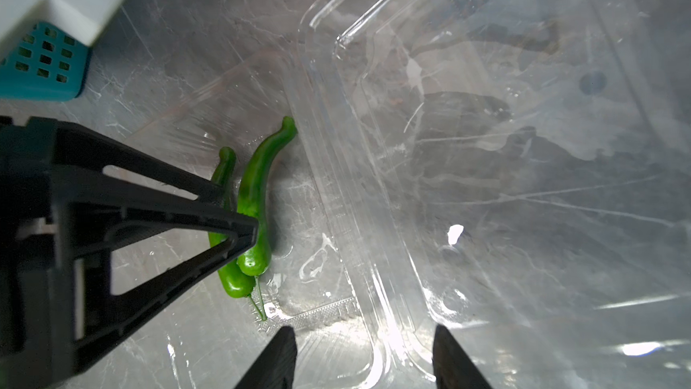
Prompt: What is the current distance between the fingertips and the teal basket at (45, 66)? Answer in a sentence.
Response: The teal basket lies roughly 0.334 metres from the fingertips.

Prompt: Relative to my fingertips, how far to the side is the curved pepper at (255, 259)? Answer in a sentence.
Response: Laterally, the curved pepper at (255, 259) lies away from the gripper tips by 0.075 metres left.

Prompt: How far ahead of the fingertips, along the gripper's axis, is the curved pepper at (255, 259)? Answer in a sentence.
Response: The along-axis distance from the fingertips to the curved pepper at (255, 259) works out to 0.082 metres.

